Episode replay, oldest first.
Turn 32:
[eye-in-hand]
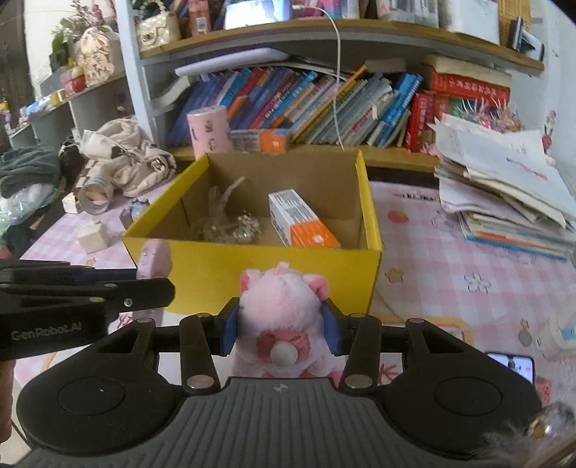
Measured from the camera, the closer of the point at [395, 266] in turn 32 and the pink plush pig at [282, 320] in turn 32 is the pink plush pig at [282, 320] in turn 32.
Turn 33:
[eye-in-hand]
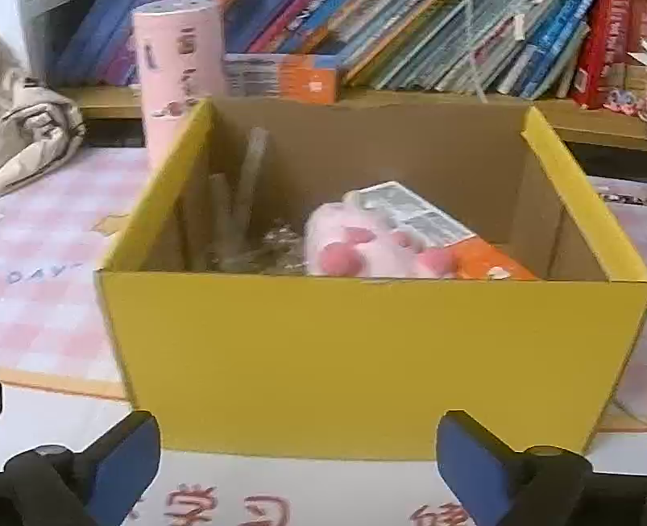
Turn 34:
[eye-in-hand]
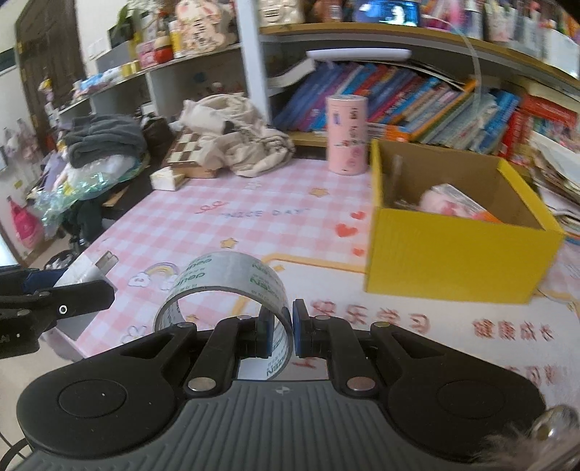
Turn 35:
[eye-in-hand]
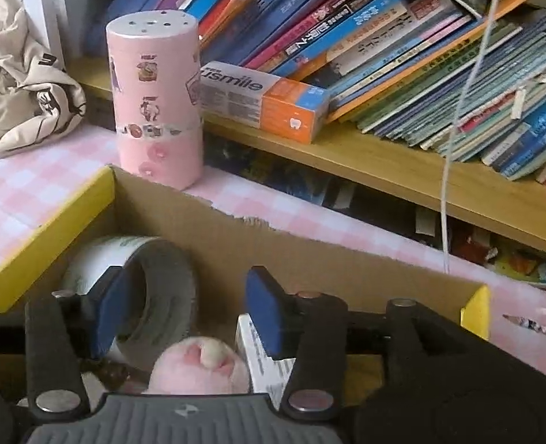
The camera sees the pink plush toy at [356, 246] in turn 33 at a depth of 0.34 m.
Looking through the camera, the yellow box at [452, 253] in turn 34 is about 0.24 m away.
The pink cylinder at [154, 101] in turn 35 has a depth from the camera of 0.35 m.
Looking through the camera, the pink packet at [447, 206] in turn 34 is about 0.30 m away.
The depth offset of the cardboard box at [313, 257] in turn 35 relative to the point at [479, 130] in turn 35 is -0.16 m.
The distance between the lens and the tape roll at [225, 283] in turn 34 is 0.12 m.
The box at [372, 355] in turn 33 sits 0.26 m from the camera.
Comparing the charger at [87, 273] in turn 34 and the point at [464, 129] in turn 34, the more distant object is the point at [464, 129] in turn 34.
